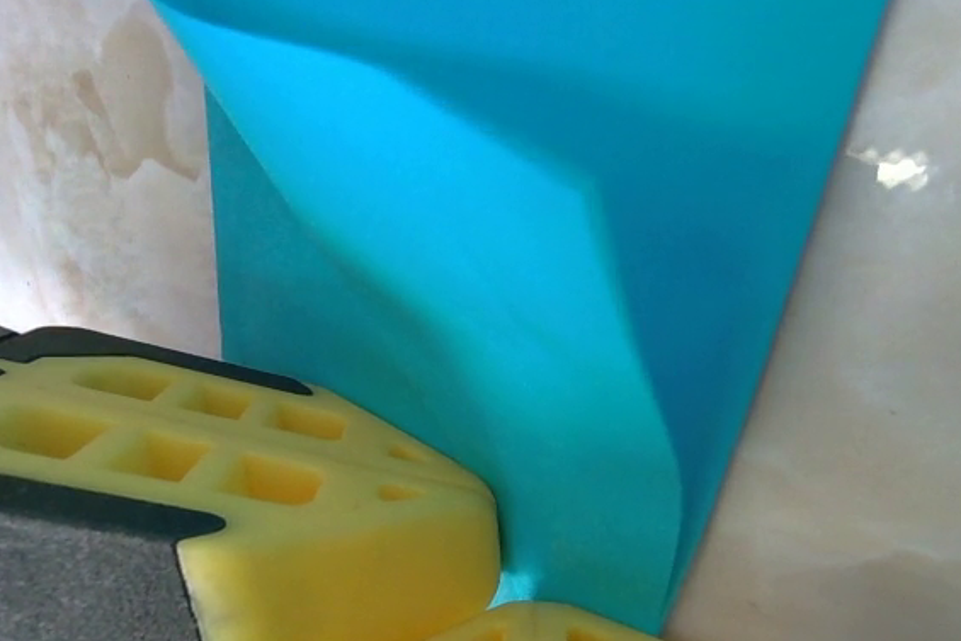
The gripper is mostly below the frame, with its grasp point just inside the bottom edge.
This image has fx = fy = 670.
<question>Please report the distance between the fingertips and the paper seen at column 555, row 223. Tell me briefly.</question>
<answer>approx 5.7 centimeters</answer>
